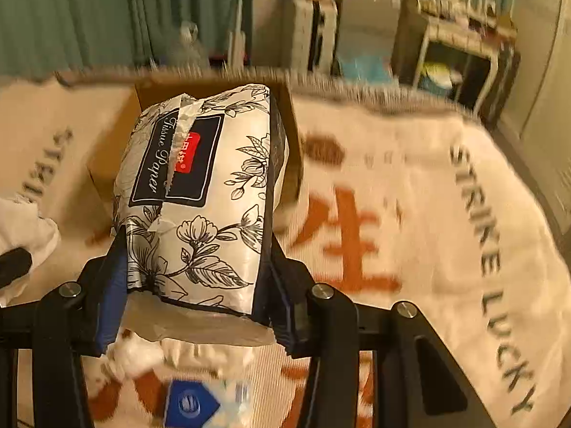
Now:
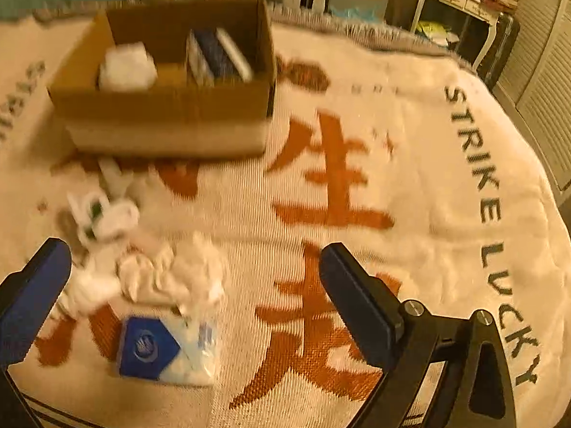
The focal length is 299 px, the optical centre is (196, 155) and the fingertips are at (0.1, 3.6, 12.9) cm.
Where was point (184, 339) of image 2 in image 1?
[223, 397]
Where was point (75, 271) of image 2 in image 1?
[122, 340]
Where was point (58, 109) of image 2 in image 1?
[93, 183]
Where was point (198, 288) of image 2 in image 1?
[234, 354]
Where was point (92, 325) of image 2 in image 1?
[137, 387]
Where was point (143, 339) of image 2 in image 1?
[187, 398]
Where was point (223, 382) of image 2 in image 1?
out of view
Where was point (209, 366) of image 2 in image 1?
[244, 417]
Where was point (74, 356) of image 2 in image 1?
[120, 412]
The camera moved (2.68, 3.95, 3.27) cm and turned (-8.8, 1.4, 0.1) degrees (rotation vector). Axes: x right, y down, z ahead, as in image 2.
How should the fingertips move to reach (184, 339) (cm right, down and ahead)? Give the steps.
Match in image 1: (223, 397)
Lens distortion: too large to triangulate
Depth ≈ 18.7 cm
Right of the camera ≈ -0.8 cm
Down from the camera ≈ 13.4 cm
From the fingertips = (right, down, depth) - fingertips = (-0.8, 13.4, 18.7) - (0.1, 3.6, 12.9) = (-0.9, 9.8, 5.8) cm
If I closed now, would that point be between the fingertips? no
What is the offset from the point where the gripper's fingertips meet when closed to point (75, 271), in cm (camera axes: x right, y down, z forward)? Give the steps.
Match in image 1: (122, 340)
Lens distortion: noticeable, but triangulation still works here
Without the rotation = (122, 340) rotated by (8.8, -1.4, -0.1) degrees = (120, 283)
Disparity in x = 120 - 75 = 45 px
Pixels from centre = 120 - 196 = -76 px
Depth = (focal length * move right - pixels from centre * move ahead) / disparity = (299 * 2.68 - (-76) * 3.27) / 45 = (801.32 - (-248.52)) / 45 = 1049.84 / 45 = 23.3 cm
Right of the camera ≈ -10.6 cm
Down from the camera ≈ 10.2 cm
From the fingertips = (right, down, depth) - fingertips = (-10.6, 10.2, 23.3) - (0.1, 3.6, 12.9) = (-10.7, 6.6, 10.4) cm
If I closed now, would that point be between the fingertips? no
